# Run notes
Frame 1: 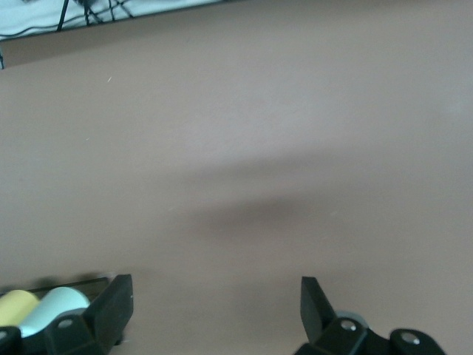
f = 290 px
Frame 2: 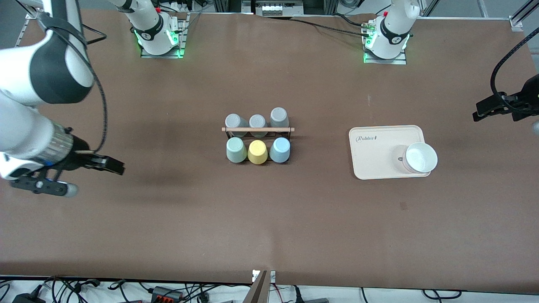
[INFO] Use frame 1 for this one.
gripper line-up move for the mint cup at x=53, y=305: 27 centimeters left; 16 centimeters down
